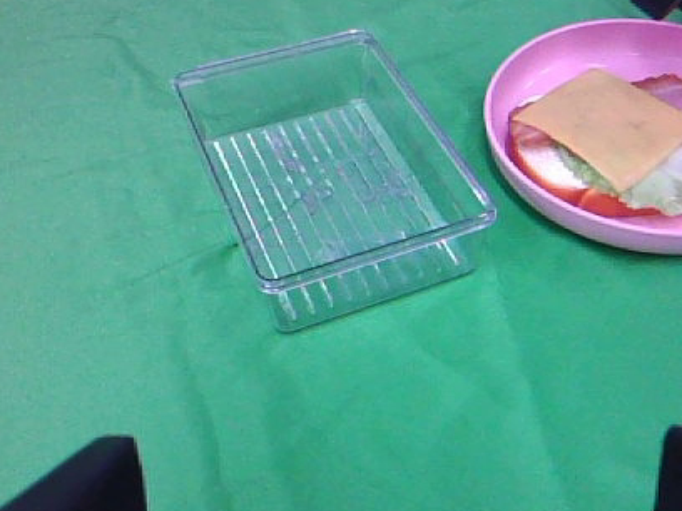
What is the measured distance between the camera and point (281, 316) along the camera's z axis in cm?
44.6

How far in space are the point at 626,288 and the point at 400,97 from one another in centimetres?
18.0

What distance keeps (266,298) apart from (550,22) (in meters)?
0.345

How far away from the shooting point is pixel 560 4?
25.64 inches

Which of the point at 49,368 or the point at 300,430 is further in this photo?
the point at 49,368

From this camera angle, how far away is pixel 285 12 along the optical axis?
65.7cm

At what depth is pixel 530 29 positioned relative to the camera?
62.9 centimetres

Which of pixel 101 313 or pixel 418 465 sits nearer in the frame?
pixel 418 465

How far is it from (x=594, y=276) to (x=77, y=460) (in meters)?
0.397

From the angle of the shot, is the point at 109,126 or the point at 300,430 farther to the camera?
the point at 109,126

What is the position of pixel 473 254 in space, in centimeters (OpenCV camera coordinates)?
(7.7, -0.1, 47.5)

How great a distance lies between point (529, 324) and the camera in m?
0.442

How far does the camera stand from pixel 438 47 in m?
0.619

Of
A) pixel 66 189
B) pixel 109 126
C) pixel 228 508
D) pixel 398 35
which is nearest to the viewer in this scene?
pixel 228 508

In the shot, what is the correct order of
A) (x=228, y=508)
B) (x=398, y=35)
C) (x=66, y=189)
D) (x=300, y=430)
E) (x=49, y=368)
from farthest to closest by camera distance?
1. (x=398, y=35)
2. (x=66, y=189)
3. (x=49, y=368)
4. (x=300, y=430)
5. (x=228, y=508)

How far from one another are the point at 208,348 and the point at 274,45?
0.278 m

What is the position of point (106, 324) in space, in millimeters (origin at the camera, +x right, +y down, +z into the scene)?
(-126, 38, 457)

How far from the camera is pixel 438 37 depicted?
62.7 centimetres

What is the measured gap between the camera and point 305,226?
49.9 centimetres

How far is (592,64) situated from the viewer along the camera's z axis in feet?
1.888

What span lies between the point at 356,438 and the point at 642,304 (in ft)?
0.582

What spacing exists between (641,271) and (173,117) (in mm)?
323

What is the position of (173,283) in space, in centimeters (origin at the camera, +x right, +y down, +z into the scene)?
(-9.5, 1.6, 47.5)
